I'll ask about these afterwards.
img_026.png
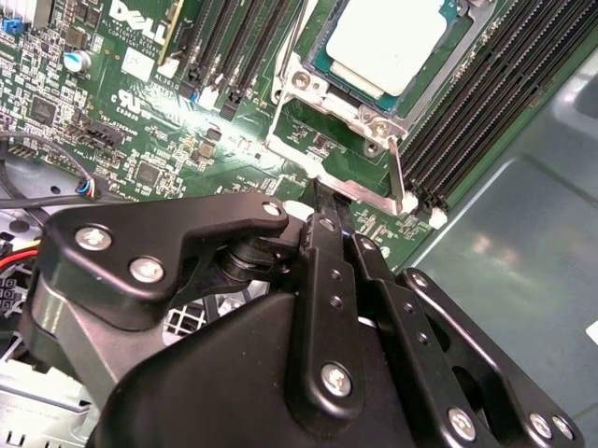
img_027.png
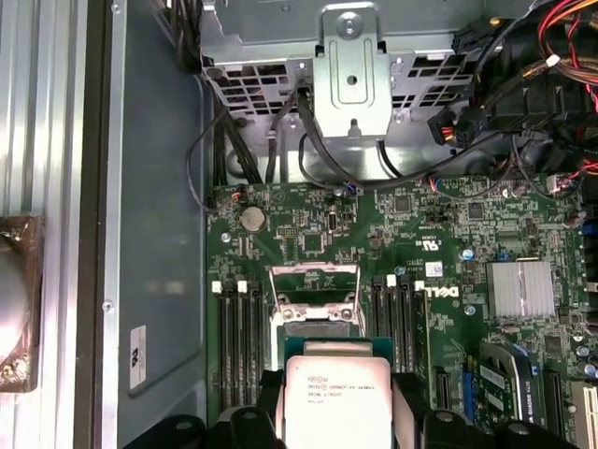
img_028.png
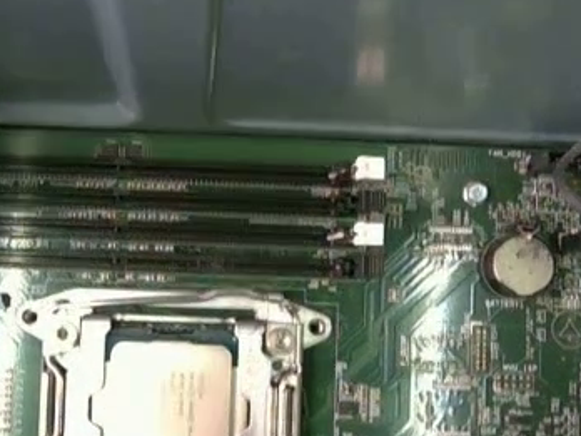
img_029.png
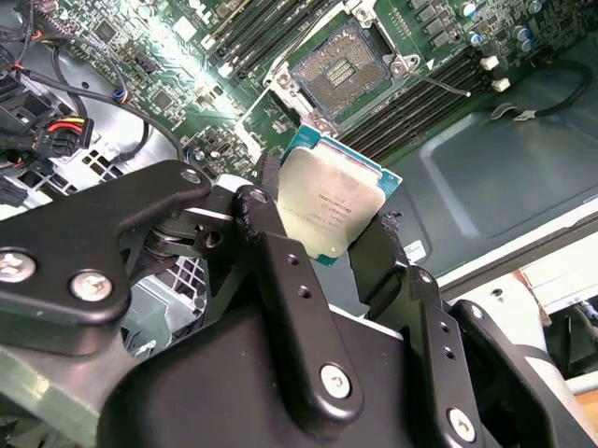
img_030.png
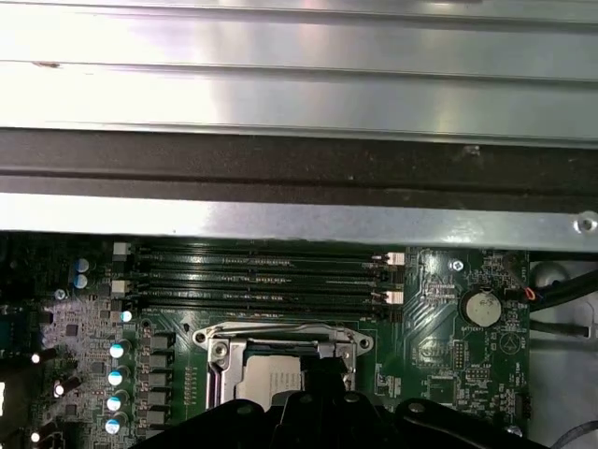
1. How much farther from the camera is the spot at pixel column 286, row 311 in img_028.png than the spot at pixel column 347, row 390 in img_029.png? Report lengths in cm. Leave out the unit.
15.4
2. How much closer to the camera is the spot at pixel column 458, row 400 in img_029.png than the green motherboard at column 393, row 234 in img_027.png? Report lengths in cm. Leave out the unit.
22.7
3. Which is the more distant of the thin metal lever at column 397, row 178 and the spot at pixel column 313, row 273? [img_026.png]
thin metal lever at column 397, row 178
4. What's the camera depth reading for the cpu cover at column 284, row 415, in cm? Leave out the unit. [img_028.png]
20.6
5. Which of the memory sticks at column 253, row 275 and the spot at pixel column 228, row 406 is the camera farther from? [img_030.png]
memory sticks at column 253, row 275
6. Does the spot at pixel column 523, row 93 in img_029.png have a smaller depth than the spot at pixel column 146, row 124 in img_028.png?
no
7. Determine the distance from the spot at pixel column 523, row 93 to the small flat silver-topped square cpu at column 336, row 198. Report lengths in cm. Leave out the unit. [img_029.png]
21.2
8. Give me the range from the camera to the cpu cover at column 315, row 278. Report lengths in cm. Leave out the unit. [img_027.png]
30.1
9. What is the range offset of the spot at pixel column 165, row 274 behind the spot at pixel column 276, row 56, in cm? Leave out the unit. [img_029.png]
4.5
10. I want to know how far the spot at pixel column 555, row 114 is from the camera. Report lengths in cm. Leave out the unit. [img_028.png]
21.2
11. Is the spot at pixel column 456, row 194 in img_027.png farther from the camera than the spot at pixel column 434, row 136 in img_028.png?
yes
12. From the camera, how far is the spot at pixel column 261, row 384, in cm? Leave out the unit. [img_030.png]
20.3
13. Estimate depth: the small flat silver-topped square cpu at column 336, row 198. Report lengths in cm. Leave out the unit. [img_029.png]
14.7
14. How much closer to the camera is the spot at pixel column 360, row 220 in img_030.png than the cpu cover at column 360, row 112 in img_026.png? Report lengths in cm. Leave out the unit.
11.8
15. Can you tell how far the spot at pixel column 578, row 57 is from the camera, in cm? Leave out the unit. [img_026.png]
17.5
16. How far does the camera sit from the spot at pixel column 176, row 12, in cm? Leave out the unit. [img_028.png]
14.3
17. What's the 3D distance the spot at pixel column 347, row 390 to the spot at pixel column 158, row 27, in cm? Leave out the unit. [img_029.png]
28.2
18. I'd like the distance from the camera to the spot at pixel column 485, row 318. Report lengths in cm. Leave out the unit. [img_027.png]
28.8
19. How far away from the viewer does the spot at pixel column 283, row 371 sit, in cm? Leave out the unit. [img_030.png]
20.2
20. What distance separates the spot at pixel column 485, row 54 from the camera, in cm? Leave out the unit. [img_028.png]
16.6
